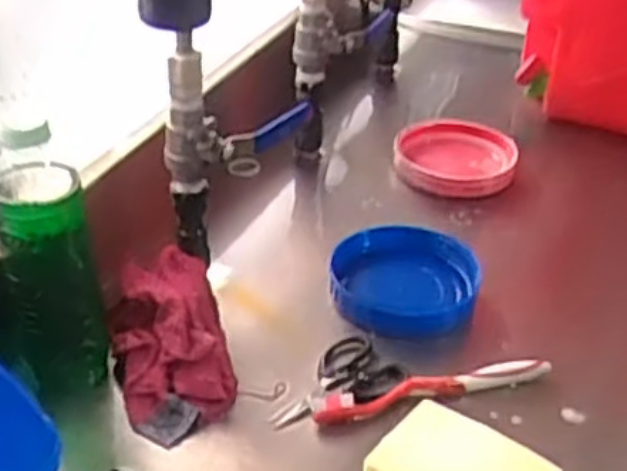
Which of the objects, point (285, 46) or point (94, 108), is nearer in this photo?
point (94, 108)

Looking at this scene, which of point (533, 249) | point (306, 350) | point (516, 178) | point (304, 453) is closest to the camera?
point (304, 453)

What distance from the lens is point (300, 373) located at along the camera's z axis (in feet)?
2.260

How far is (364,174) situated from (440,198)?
13.6 centimetres

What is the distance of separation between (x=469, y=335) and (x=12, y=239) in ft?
1.137

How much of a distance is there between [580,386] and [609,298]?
0.420 feet

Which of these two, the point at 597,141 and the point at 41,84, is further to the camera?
the point at 597,141

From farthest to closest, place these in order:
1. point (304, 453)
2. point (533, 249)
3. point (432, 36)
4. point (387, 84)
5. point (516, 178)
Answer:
1. point (432, 36)
2. point (387, 84)
3. point (516, 178)
4. point (533, 249)
5. point (304, 453)

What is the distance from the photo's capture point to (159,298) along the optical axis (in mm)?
677

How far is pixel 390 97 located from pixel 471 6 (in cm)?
49.8

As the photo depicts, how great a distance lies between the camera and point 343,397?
25.48 inches

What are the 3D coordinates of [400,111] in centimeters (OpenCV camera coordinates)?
(11.2, -16.0, 119.4)

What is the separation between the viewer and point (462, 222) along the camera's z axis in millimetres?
862

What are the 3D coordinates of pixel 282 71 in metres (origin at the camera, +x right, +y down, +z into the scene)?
(-0.031, -0.164, 0.919)

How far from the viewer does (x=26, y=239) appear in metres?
0.592

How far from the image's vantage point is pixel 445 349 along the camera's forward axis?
0.705 meters

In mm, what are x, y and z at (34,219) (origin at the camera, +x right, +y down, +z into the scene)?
(-178, -10, 578)

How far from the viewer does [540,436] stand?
2.105 feet

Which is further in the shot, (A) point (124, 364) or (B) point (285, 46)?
(B) point (285, 46)

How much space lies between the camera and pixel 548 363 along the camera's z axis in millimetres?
694

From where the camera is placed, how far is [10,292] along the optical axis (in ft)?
2.004

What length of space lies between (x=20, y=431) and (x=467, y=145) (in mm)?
834

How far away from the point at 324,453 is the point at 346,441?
1.7 cm
